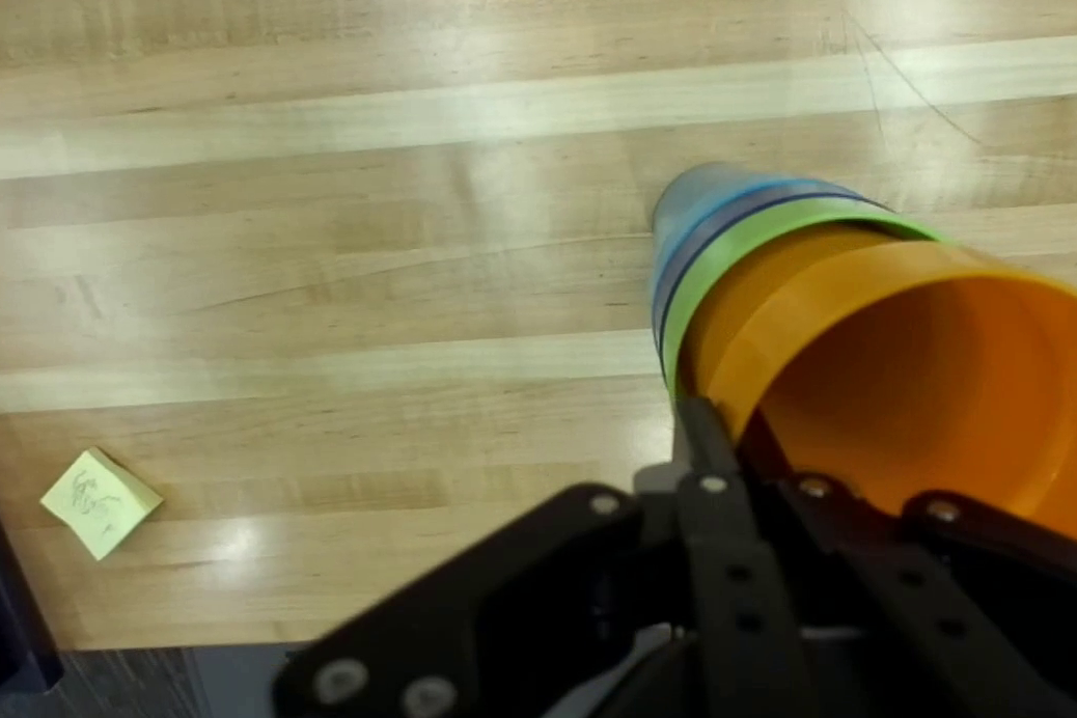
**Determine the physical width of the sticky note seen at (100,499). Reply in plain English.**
Something like 1.9 inches.

